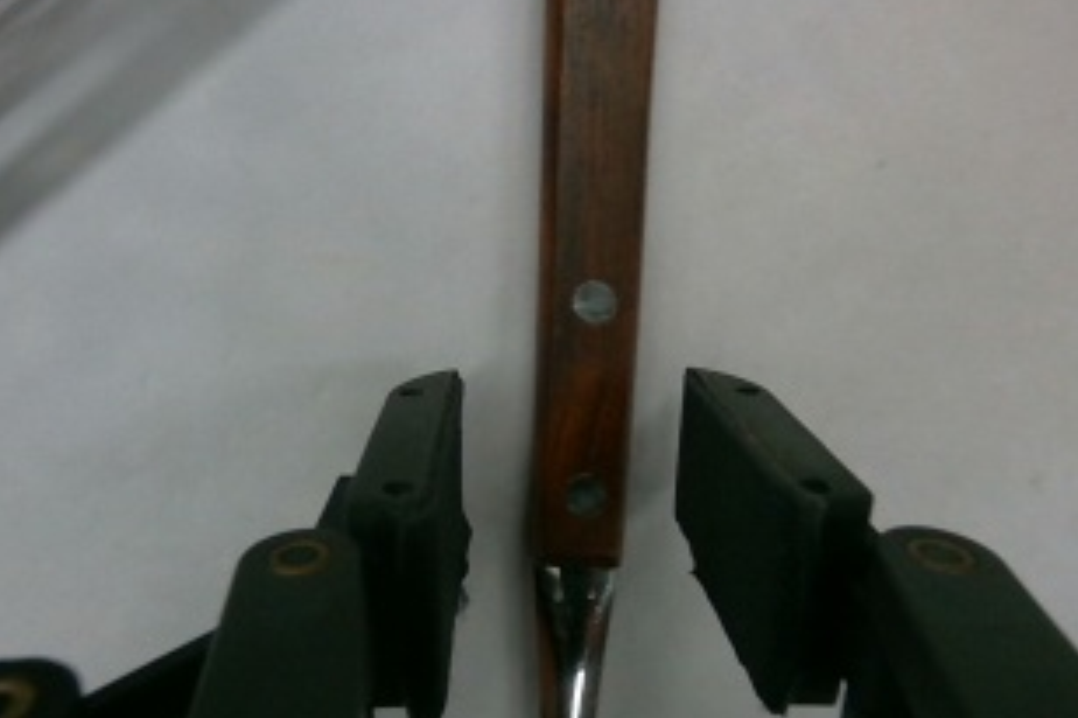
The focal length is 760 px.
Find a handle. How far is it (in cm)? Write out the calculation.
Pixel: (593, 222)
Edge pixels: (543, 260), (637, 263)
Apparent size = √((637 - 543)² + (263 - 260)²) = 94 px
Actual size ≈ 1.3 cm
Distance from the camera = focal length · actual size / apparent size = 760 · 1.3 / 94 = 10.5 cm
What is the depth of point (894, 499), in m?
0.119
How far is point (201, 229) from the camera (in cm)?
11.0
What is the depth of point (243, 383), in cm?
11.1
